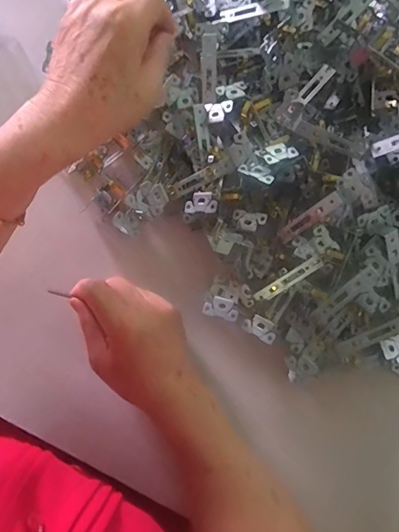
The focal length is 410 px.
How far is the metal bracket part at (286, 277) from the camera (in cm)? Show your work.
Endpoints: (257, 301), (322, 258)
Actual size ≈ 7.1 cm
Size in the image = √((322 − 257)² + (301 − 258)²) = 78 px
Distance from the camera = focal length × actual size ÷ size in the image = 410 × 7.1 ÷ 78 = 37.3 cm
